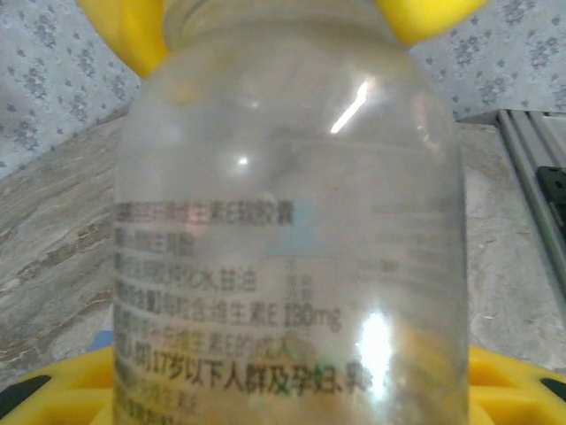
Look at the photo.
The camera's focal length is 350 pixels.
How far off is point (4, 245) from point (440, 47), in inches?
27.8 inches
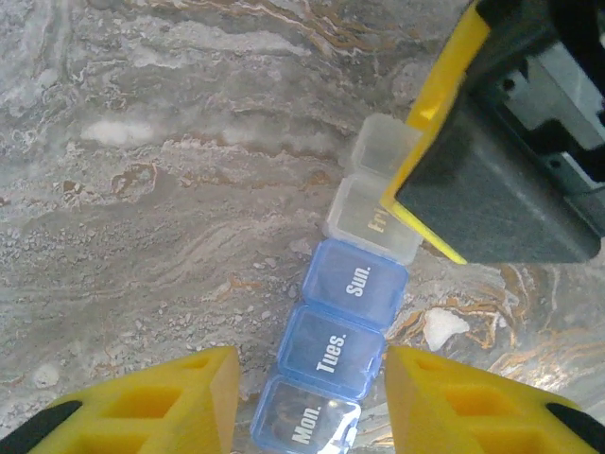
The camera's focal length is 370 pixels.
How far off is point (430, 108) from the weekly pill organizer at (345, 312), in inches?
3.7 inches
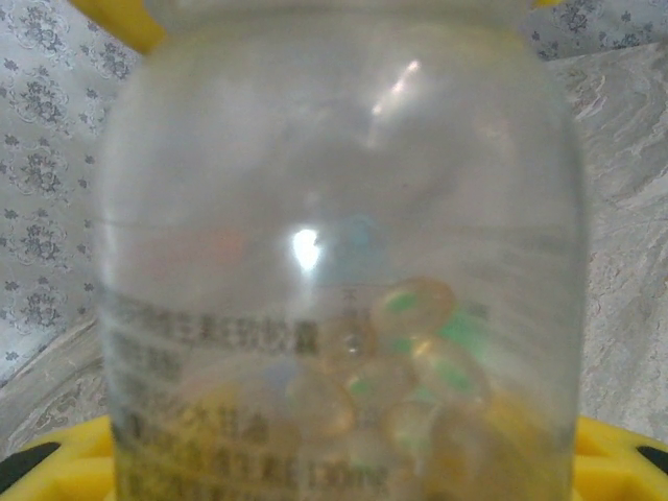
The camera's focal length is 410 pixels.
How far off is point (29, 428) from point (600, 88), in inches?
28.3 inches
